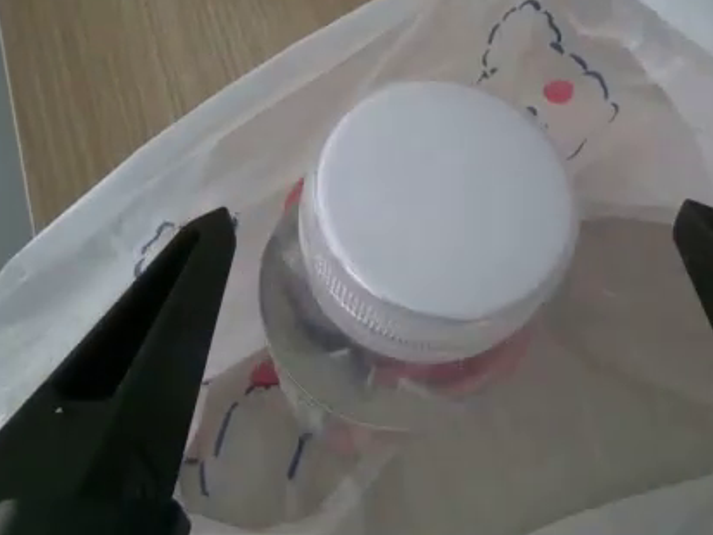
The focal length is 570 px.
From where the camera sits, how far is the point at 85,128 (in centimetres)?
27.7

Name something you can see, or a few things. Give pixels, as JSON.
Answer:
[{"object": "white cap", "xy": [435, 202]}]

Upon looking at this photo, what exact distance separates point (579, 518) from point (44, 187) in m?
0.265

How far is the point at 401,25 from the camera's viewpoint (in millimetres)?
171

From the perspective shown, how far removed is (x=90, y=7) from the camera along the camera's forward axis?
30.0cm

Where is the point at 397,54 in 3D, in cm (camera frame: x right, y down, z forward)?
(1.4, -6.7, 17.4)

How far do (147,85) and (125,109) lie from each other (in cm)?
1.7

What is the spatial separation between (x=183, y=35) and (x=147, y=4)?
0.028 meters

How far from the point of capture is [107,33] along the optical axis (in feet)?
0.970

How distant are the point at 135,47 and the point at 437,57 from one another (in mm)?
184

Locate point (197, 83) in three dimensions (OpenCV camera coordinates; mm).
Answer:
(-79, -93, 289)

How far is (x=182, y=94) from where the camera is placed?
286 millimetres

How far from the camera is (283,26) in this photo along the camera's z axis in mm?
304

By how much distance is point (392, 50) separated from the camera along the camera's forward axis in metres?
0.173

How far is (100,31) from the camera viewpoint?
0.971 feet
